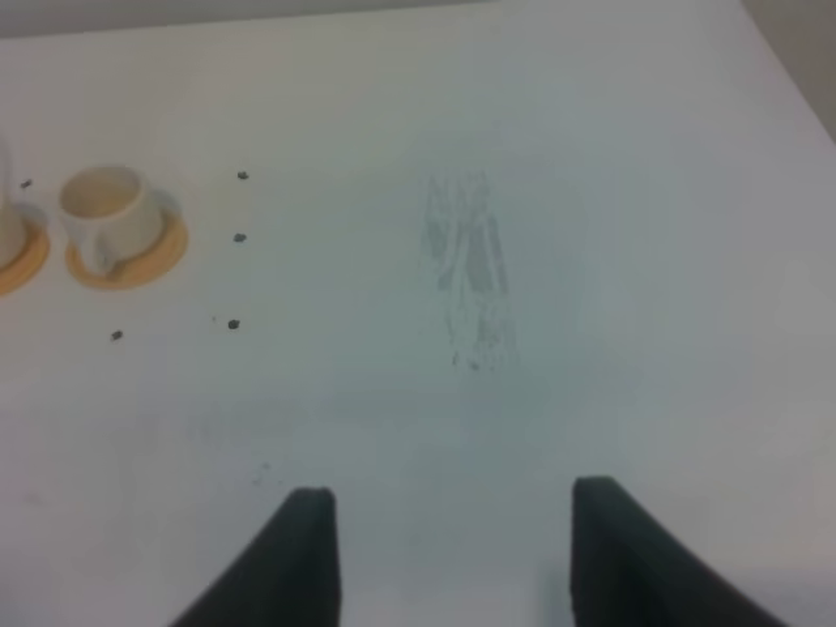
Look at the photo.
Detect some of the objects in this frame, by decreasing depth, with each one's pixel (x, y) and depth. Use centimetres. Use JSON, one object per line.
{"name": "round wooden coaster", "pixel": [30, 260], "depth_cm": 49.0}
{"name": "round wooden coaster", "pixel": [154, 263], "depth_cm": 48.5}
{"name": "white mug", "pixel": [111, 214], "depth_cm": 45.5}

